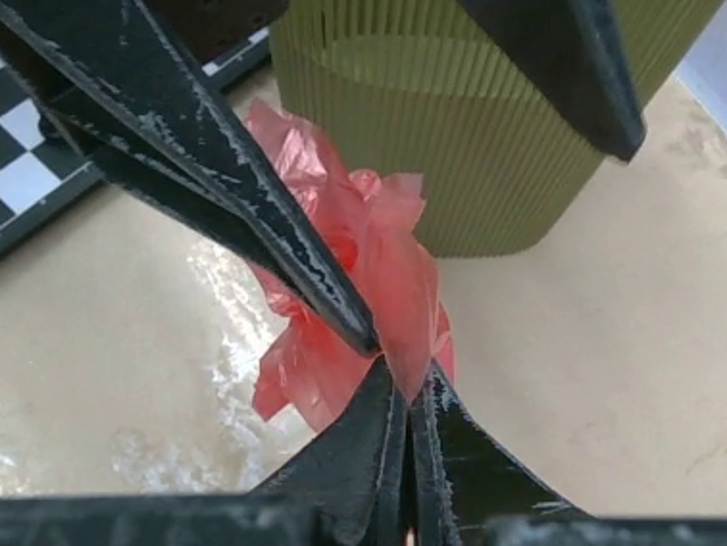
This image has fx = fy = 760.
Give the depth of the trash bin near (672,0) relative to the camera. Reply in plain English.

Along the camera's viewing axis, the trash bin near (672,0) is 29.8 cm out.

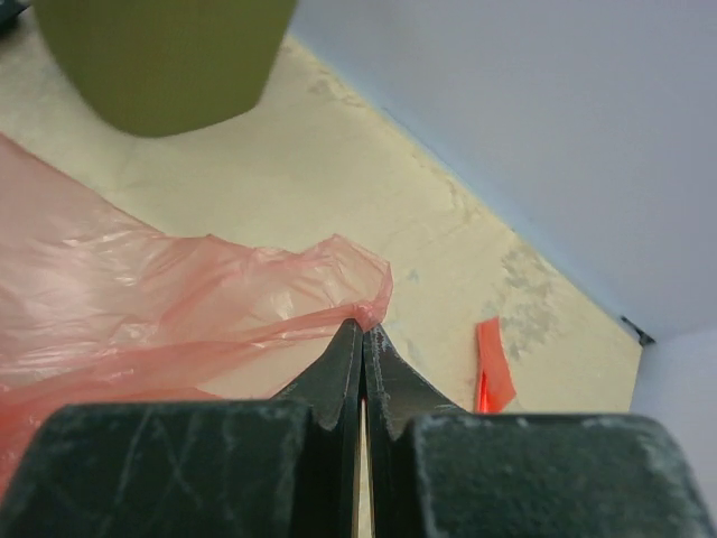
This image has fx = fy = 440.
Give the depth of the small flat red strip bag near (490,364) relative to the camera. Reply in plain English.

Along the camera's viewing axis, the small flat red strip bag near (490,364) is 47.9 cm out.

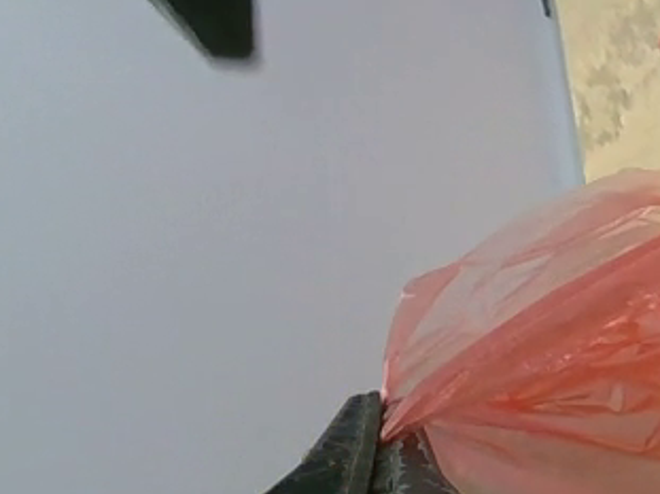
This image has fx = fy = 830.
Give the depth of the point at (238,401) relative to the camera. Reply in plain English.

Along the camera's viewing axis, the point at (238,401) is 64.1 cm out.

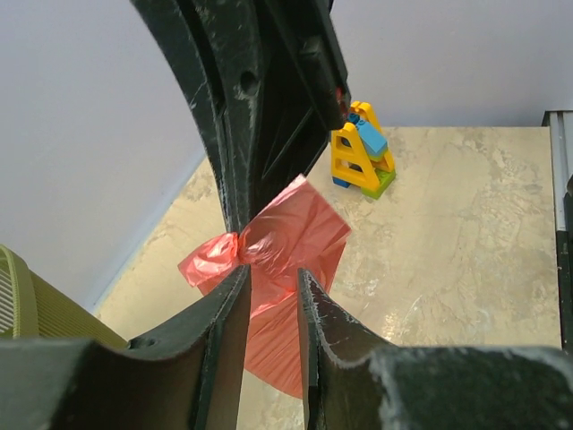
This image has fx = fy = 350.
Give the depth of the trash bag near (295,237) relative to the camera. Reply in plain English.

Along the camera's viewing axis, the trash bag near (295,237) is 16.1 cm out.

